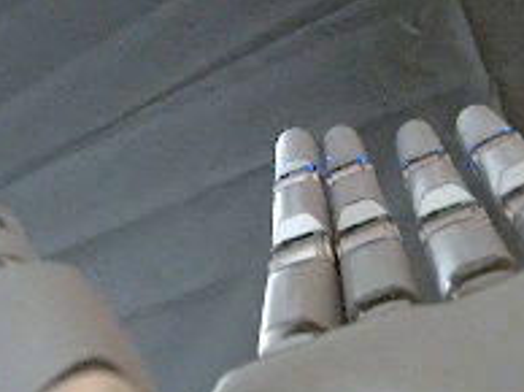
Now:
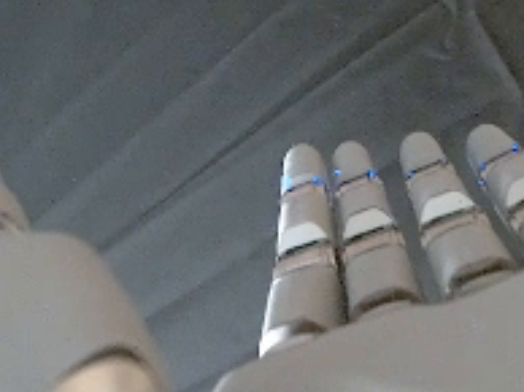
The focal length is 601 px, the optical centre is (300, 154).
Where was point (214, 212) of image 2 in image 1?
[156, 150]
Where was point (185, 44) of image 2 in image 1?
out of view
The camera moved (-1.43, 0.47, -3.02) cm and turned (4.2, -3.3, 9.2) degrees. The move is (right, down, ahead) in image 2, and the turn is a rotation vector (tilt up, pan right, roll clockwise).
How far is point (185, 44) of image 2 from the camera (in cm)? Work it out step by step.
In image 1: out of view, so can't triangulate
Depth by eye ~ 69.3 cm
